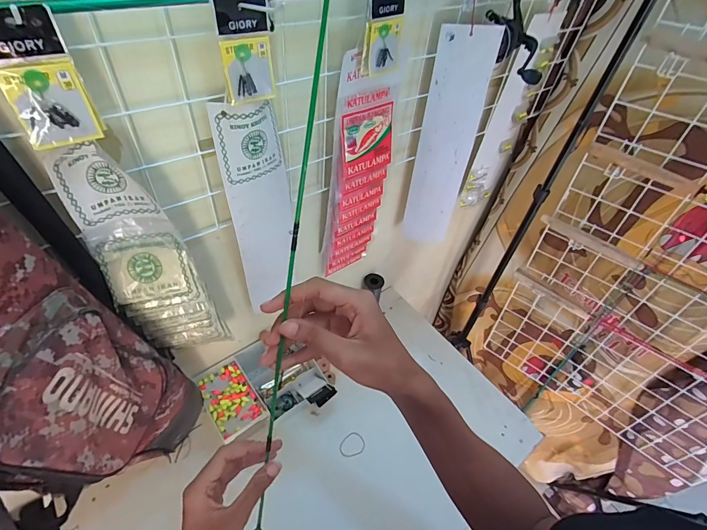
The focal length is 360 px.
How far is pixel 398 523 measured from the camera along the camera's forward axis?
2.161ft

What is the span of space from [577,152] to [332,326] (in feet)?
2.121

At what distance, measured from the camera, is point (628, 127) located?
739 mm

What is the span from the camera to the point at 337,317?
0.336 meters

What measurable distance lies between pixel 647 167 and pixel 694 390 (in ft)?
1.774

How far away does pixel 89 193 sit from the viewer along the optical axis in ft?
1.231

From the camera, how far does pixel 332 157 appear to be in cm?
54.1

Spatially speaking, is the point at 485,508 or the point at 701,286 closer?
the point at 485,508

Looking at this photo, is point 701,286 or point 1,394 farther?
point 701,286

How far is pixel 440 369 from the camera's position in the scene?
850mm

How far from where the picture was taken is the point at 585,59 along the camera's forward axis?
2.459ft

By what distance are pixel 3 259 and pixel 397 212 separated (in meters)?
0.639

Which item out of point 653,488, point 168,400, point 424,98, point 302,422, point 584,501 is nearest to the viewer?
point 168,400

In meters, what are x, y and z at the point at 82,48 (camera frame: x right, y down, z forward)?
(-0.229, -0.183, 0.307)

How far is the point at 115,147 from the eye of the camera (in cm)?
37.8

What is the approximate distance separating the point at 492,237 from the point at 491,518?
0.831 meters

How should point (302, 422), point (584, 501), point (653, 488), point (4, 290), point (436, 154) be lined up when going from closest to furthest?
point (4, 290), point (436, 154), point (302, 422), point (653, 488), point (584, 501)

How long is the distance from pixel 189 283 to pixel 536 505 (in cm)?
45.4

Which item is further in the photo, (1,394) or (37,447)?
(37,447)

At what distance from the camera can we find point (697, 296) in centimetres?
69.3

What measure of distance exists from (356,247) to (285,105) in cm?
33.9

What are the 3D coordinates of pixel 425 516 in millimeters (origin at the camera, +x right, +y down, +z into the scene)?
(131, 457, 659)

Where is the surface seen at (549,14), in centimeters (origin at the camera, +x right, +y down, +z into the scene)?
(33.8, -43.4, 62.6)
